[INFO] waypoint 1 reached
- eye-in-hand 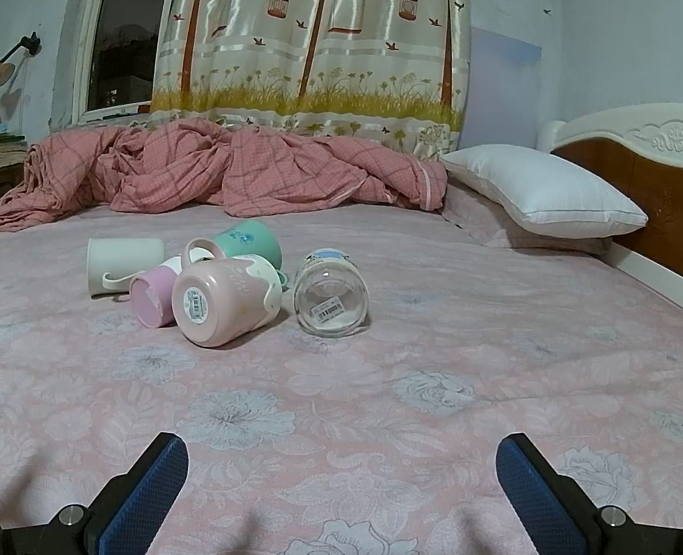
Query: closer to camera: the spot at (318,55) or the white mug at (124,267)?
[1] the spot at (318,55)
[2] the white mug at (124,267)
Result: [2]
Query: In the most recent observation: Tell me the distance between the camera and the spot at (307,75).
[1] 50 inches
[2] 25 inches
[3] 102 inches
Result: [1]
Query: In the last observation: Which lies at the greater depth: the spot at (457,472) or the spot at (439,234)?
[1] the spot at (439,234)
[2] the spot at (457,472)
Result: [1]
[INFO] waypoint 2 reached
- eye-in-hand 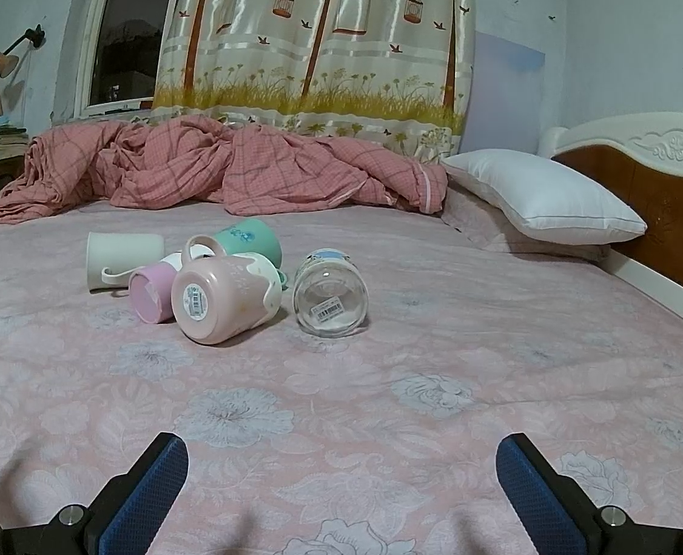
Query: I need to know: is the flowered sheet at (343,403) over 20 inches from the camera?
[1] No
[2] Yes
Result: [1]
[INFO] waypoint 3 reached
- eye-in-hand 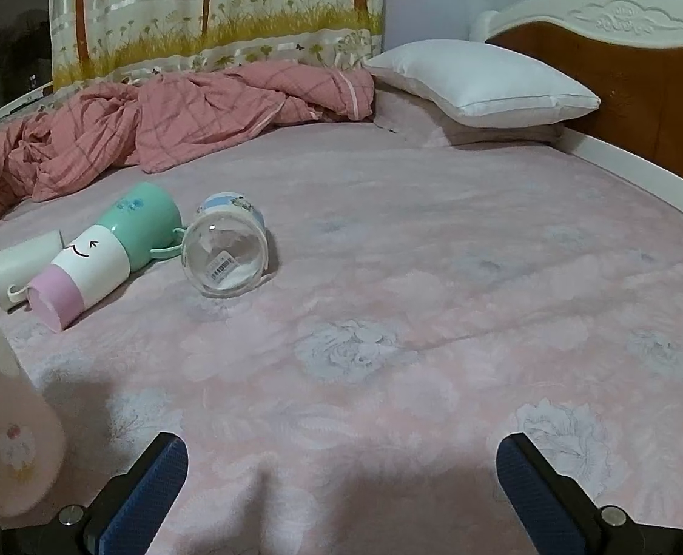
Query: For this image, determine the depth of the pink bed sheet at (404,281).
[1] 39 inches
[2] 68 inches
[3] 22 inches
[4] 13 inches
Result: [4]
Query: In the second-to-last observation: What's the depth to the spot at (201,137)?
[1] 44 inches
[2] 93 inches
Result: [1]
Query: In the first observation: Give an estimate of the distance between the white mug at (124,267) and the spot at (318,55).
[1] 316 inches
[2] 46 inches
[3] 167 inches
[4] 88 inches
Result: [2]
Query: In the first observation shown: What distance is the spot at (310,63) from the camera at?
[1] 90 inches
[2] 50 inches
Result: [2]
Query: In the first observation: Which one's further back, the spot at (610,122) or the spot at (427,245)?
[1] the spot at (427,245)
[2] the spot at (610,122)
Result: [2]
